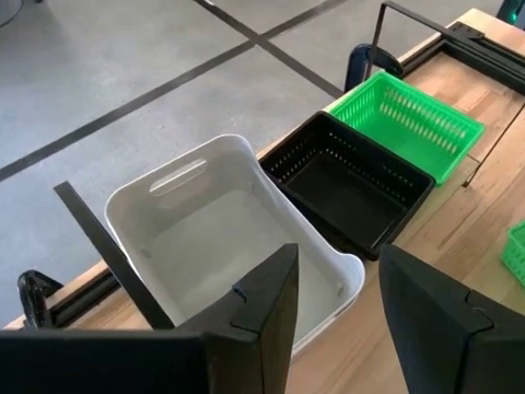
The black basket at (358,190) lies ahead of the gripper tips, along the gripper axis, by 35.2 centimeters.
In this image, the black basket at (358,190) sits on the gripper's right.
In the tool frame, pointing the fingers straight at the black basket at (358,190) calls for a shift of 4.8 centimeters to the right and 9.4 centimeters down.
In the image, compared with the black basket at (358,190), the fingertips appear lower.
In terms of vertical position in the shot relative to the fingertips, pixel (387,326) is further down.
